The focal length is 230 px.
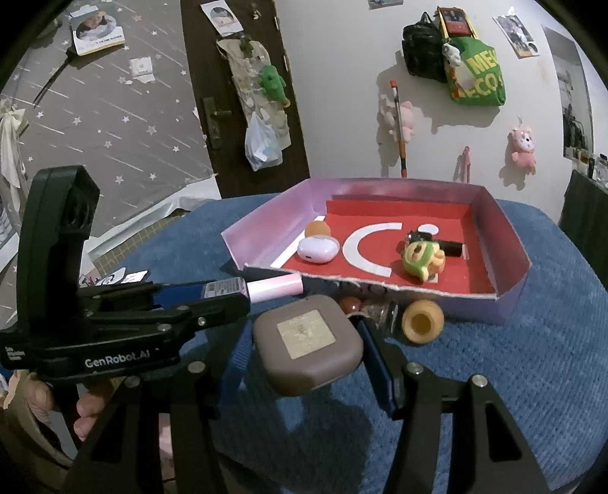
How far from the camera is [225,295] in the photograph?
0.146 meters

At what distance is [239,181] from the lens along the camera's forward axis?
1.065 metres

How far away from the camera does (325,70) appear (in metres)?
1.082

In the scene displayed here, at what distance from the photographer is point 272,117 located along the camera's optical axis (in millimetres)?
1115

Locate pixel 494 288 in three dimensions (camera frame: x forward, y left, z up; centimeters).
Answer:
(18.9, -20.5, -2.7)

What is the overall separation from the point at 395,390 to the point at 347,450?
90 mm

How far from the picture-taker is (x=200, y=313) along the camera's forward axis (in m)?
0.123

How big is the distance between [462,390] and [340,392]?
107 mm

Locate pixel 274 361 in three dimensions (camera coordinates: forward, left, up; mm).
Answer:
(96, 13, -43)

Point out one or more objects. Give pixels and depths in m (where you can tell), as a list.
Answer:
- red bead (350, 304): 0.199 m
- brown case (307, 344): 0.102 m
- yellow ring (422, 321)

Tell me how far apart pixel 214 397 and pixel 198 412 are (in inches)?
0.48

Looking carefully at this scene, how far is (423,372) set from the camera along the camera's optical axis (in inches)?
2.83

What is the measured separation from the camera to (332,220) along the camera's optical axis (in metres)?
0.397

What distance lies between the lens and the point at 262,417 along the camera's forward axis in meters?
0.145

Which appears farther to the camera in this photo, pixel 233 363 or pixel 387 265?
pixel 387 265

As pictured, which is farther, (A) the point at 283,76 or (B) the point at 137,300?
(A) the point at 283,76

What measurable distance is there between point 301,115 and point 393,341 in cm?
160.3

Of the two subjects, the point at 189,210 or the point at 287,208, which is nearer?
the point at 287,208
